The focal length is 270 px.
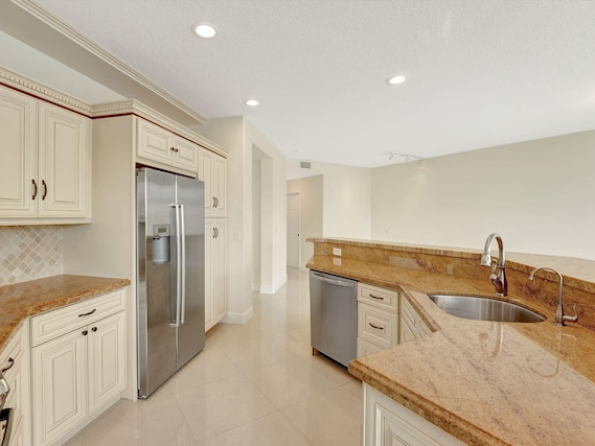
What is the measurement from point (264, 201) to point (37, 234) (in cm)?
331

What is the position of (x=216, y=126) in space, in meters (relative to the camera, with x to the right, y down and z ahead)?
(-1.08, -1.29, 3.61)

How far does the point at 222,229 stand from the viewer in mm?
3356

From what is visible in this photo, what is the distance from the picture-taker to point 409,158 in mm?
6224

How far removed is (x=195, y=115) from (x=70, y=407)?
3046 millimetres

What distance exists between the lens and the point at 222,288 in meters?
3.33

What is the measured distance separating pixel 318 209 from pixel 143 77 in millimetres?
4824

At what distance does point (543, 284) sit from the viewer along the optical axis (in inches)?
61.9

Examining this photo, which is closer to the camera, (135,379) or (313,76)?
(135,379)

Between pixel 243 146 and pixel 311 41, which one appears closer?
pixel 311 41

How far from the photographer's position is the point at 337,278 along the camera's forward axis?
2.44 m

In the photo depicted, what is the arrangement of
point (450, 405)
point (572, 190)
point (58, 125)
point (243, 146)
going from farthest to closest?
point (572, 190) > point (243, 146) > point (58, 125) > point (450, 405)

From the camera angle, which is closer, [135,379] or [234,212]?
[135,379]

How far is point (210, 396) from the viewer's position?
2.09m

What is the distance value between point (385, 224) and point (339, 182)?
64.8 inches

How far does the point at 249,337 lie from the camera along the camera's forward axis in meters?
3.14

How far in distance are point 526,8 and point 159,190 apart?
2.78 metres

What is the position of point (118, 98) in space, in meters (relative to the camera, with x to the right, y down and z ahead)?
(-1.75, -1.21, 2.61)

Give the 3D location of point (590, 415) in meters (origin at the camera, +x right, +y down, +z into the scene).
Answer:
(0.69, 0.46, 0.67)

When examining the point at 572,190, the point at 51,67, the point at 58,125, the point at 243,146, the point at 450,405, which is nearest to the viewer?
the point at 450,405

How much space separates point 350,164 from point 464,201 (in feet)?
8.61

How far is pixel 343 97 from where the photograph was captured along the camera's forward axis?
303 centimetres

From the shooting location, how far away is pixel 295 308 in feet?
13.8
